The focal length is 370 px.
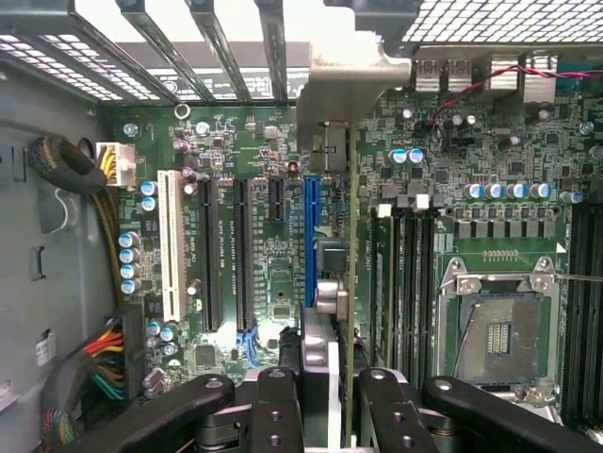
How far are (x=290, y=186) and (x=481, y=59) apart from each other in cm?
12.3

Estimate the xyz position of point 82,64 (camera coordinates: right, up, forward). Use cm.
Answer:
(-8.8, 6.7, 14.7)

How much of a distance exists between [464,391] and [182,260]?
0.167 metres

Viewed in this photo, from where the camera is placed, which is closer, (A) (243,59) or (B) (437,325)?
(A) (243,59)

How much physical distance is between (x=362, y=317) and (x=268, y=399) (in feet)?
0.468

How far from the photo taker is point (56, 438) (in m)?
0.159

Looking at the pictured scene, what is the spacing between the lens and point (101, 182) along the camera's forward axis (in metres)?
0.175

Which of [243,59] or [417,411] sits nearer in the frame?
[417,411]

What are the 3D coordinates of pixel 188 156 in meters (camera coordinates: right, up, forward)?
(-0.066, 0.044, 0.217)

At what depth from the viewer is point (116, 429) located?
0.258 feet

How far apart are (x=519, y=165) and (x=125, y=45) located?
8.50 inches

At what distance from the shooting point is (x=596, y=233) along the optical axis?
22.2 cm

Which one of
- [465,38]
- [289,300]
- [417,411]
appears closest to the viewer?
[417,411]

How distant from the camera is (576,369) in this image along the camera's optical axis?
0.232 m

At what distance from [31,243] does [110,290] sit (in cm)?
6.8

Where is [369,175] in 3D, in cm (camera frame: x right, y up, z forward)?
(4.1, 3.3, 22.1)

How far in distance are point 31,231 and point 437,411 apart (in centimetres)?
17.1

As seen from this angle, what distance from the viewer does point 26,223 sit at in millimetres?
156

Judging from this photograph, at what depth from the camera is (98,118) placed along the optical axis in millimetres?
210

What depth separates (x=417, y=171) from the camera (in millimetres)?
220

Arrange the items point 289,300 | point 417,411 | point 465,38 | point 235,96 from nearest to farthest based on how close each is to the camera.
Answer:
point 417,411 → point 465,38 → point 235,96 → point 289,300

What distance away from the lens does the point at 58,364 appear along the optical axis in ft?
0.556
